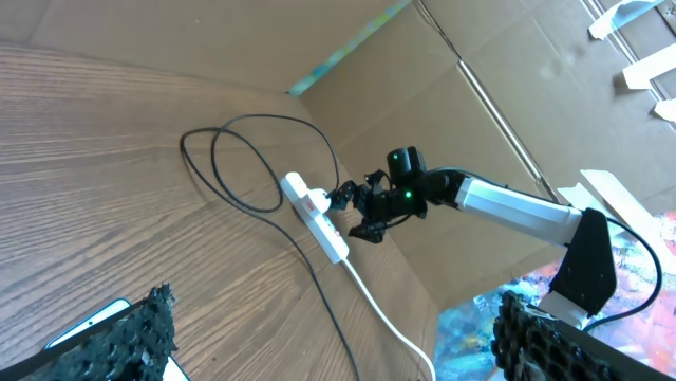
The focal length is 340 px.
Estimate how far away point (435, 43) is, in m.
0.948
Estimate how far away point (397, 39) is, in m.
0.978
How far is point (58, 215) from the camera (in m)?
0.333
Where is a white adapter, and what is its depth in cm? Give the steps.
Pixel: (311, 201)
Edge pixels: (291, 172), (347, 253)
Size in the image = sqrt((347 - 291)**2 + (253 - 172)**2) = 98 px
Physical size ~ 20.3 cm
Distance = focal length * physical size / size in the image = 340 * 20.3 / 98 = 70.4 cm
